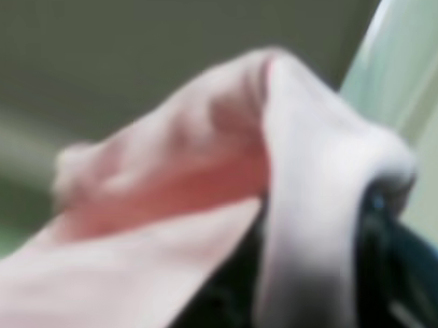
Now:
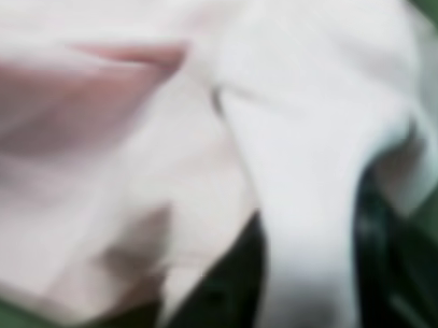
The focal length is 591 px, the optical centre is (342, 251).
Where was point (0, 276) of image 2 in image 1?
out of view
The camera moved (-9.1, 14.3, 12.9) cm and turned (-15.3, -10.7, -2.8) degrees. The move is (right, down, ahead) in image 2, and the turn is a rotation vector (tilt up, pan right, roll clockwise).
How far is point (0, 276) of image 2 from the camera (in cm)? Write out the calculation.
In image 1: out of view, so can't triangulate
Depth ≈ 23.1 cm
